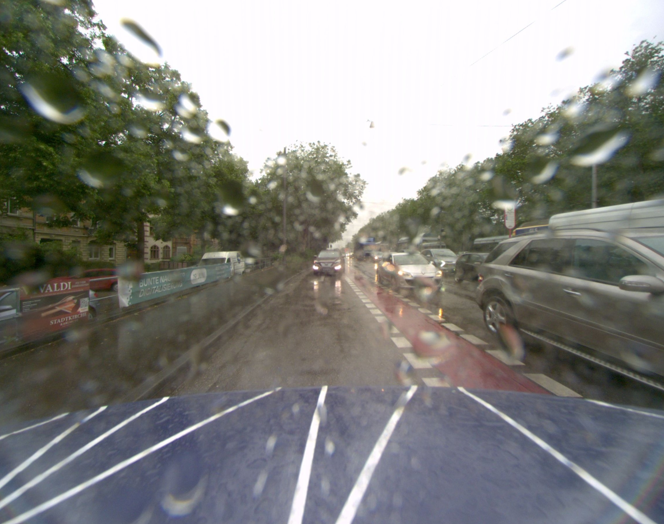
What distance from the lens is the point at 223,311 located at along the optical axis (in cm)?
702

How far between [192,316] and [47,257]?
19479 mm

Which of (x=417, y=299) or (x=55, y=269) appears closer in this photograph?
(x=417, y=299)

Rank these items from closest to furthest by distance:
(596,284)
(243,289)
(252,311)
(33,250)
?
(596,284) → (252,311) → (243,289) → (33,250)

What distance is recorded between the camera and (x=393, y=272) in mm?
10216

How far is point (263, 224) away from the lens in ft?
180

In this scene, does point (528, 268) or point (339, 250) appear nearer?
point (528, 268)

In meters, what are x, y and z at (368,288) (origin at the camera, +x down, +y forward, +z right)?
(1.15, 11.55, 1.56)

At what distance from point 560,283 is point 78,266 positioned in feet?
91.8

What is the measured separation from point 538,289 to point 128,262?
1736 inches

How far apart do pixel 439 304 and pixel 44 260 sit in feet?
82.2

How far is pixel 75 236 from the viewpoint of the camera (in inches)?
1084

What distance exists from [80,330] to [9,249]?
18540mm

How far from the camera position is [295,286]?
12.7m

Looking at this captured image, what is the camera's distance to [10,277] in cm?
1567

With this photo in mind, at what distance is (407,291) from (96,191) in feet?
36.2

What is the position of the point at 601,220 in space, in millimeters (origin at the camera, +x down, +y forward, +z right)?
(-922, 5962, 5907)

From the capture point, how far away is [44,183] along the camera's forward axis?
23.9ft

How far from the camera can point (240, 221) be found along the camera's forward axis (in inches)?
1340

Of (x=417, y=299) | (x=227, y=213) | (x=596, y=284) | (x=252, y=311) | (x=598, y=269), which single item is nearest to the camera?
(x=598, y=269)

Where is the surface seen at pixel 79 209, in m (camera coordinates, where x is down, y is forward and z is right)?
(-1.94, 9.47, -9.34)

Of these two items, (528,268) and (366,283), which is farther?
(366,283)

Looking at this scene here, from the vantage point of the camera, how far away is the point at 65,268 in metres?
19.4
